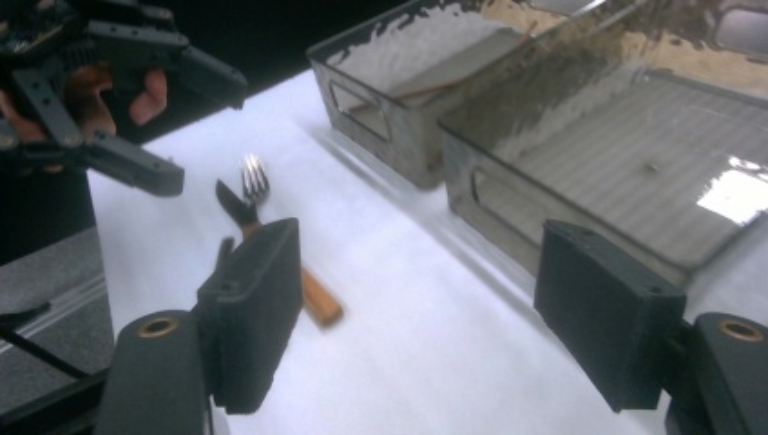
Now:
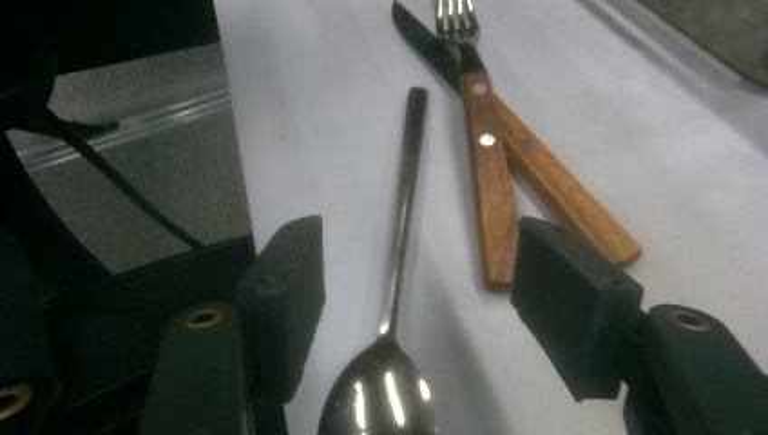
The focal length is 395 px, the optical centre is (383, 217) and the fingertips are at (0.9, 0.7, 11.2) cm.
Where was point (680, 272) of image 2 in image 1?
[369, 314]
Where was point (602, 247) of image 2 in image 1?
[316, 310]
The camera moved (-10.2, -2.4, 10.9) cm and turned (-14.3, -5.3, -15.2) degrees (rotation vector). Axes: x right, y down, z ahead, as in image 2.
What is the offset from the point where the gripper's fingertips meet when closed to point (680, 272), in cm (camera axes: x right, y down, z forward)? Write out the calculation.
Match in image 1: (369, 314)
Lens distortion: small
With the camera's turn undone = (369, 314) rotated by (14.3, 5.3, 15.2) degrees = (394, 212)
Shift in x = 394 - 680 = -286 px
Pixels from centre = 394 - 383 = 11 px
Depth = (focal length * move right - pixels from centre * move ahead) / shift = (395 * (-10.2) - 11 * 10.9) / (-286) = (-4029 - 119.9) / (-286) = -4148.9 / (-286) = 14.5 cm
Right of the camera = (x - centre x) * depth / focal length = (680 - 383) * 14.5 / 395 = 10.9 cm
Down from the camera = (y - centre y) * depth / focal length = (272 - 217) * 14.5 / 395 = 2.0 cm
From the fingertips = (right, down, depth) - fingertips = (10.9, 2.0, 14.5) - (0.9, 0.7, 11.2) = (10.0, 1.3, 3.3) cm
Between the fingers? no
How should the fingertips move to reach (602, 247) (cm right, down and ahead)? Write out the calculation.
Match in image 1: (316, 310)
Lens distortion: small
With the camera's turn undone = (316, 310) rotated by (14.3, 5.3, 15.2) degrees = (345, 195)
Shift in x = 345 - 602 = -257 px
Pixels from centre = 345 - 383 = -38 px
Depth = (focal length * move right - pixels from centre * move ahead) / shift = (395 * (-10.2) - (-38) * 10.9) / (-257) = (-4029 - (-414.2)) / (-257) = -3614.8 / (-257) = 14.1 cm
Right of the camera = (x - centre x) * depth / focal length = (602 - 383) * 14.1 / 395 = 7.8 cm
Down from the camera = (y - centre y) * depth / focal length = (247 - 217) * 14.1 / 395 = 1.1 cm
From the fingertips = (right, down, depth) - fingertips = (7.8, 1.1, 14.1) - (0.9, 0.7, 11.2) = (6.9, 0.4, 2.9) cm
Between the fingers? no
